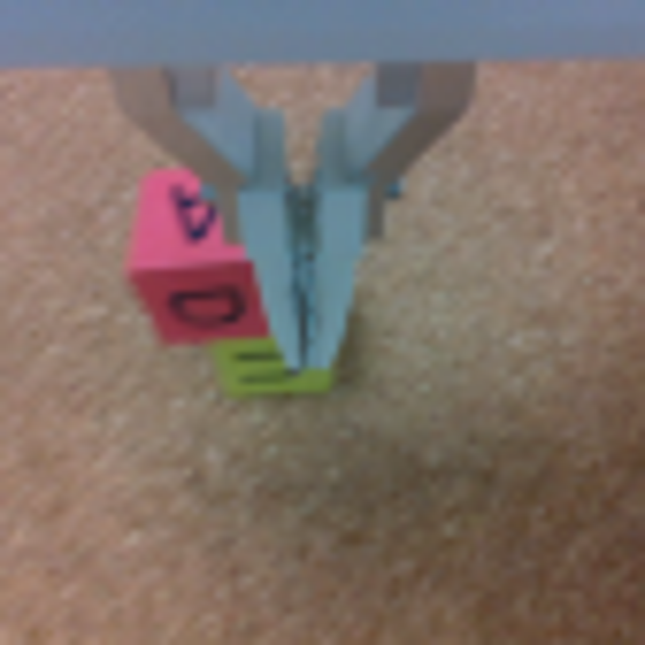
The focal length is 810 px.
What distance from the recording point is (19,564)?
0.238 meters

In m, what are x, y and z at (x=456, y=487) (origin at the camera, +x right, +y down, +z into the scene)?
(0.037, 0.048, 0.238)

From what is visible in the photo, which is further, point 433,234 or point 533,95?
point 533,95

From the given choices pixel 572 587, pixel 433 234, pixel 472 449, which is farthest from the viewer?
pixel 433 234

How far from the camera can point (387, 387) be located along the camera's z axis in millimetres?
260

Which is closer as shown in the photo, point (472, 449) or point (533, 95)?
point (472, 449)

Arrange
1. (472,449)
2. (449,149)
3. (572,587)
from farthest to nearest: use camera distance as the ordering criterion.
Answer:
(449,149), (472,449), (572,587)

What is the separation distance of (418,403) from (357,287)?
0.051m

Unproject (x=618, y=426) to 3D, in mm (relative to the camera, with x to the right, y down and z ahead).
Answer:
(87, 31, 245)

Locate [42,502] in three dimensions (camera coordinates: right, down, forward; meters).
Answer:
(-0.088, 0.055, 0.249)

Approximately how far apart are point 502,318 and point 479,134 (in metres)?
0.090

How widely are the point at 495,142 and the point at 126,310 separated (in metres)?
0.156

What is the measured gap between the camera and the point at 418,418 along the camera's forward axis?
9.93 inches

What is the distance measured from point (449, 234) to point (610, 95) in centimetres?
9.8

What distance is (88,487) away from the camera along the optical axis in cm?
25.0

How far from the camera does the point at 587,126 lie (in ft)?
1.048

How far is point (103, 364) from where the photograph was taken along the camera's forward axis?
276mm

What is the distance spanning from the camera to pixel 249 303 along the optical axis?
0.706 ft

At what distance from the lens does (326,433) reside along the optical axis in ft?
0.828

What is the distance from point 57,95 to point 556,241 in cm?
22.6

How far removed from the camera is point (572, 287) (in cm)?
27.6

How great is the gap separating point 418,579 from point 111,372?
12.3 centimetres

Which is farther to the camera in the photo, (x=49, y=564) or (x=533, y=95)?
(x=533, y=95)
